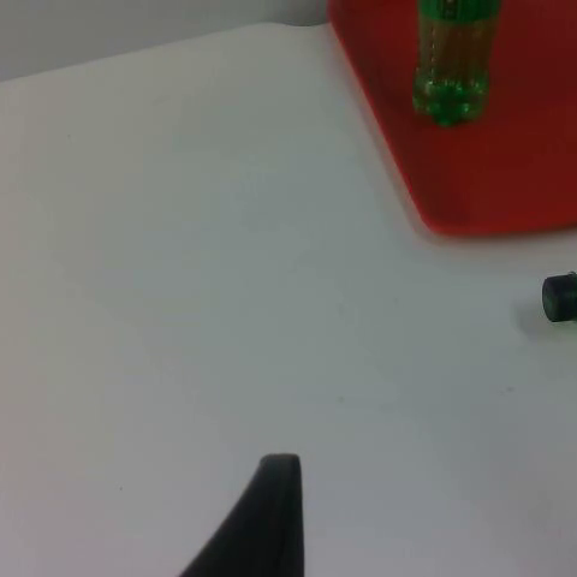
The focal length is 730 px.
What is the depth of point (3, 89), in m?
0.70
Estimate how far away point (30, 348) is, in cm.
50.0
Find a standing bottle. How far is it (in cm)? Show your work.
Pixel: (452, 72)
Edge pixels: (417, 60), (488, 64)
Size in pixels = √((488 - 417)² + (64 - 60)²) = 71 px
True size ≈ 5.6 cm
Distance = focal length × true size / size in pixels = 730 × 5.6 / 71 = 57.6 cm
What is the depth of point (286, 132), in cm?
63.2
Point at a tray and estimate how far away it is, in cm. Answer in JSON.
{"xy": [557, 180], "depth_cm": 57.0}
